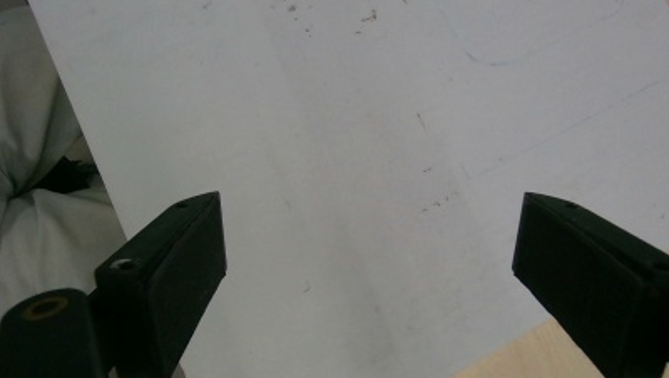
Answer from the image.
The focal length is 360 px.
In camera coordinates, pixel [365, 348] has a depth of 0.26 m.
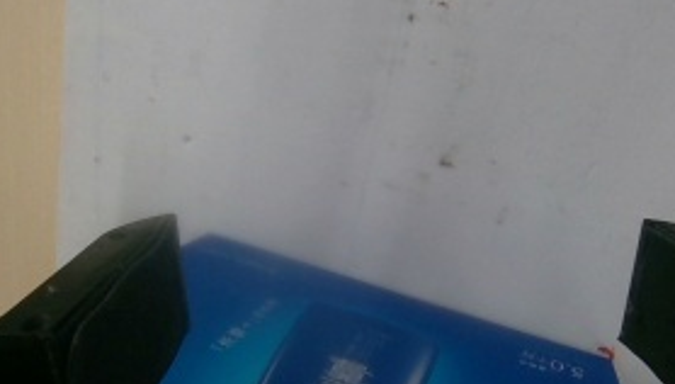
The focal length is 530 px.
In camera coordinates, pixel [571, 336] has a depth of 0.28 m.
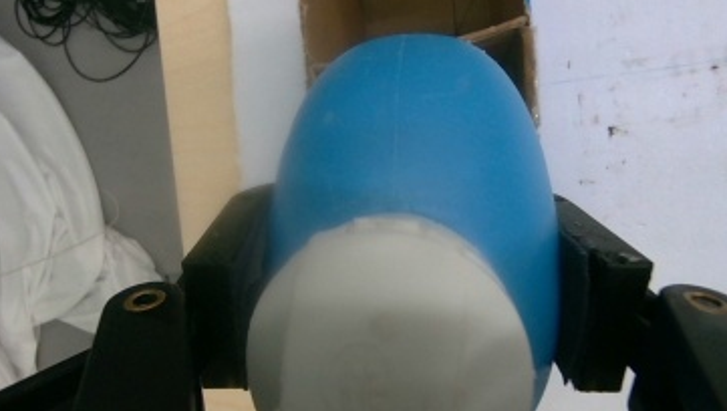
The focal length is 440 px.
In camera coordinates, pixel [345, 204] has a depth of 0.07 m.
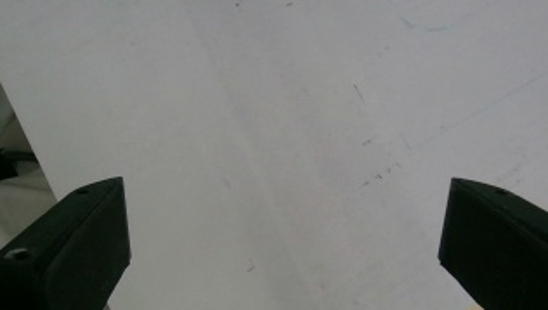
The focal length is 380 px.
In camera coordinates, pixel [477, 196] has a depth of 0.09 m.
